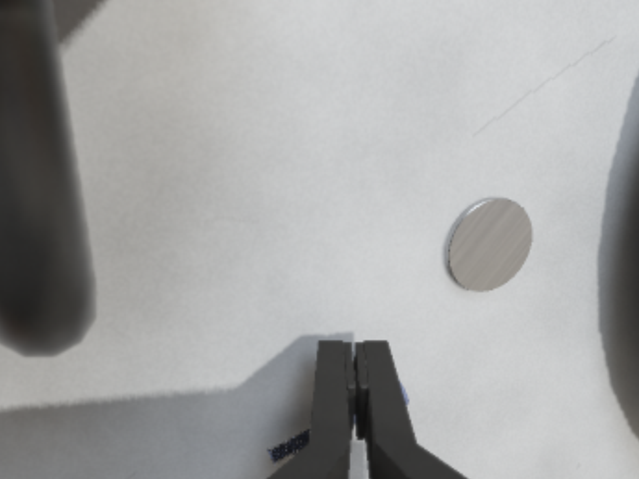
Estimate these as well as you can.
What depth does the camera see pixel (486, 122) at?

~14.2cm

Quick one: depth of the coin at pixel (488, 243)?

~15.0cm

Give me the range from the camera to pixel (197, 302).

~13.2cm

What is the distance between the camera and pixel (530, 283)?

~16.2cm

